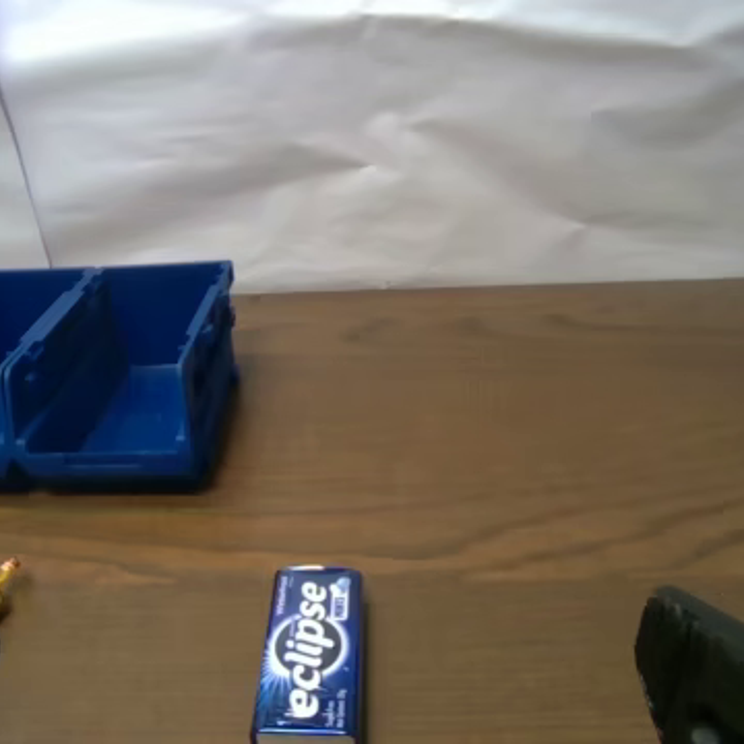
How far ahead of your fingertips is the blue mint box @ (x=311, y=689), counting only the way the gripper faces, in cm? 9.0
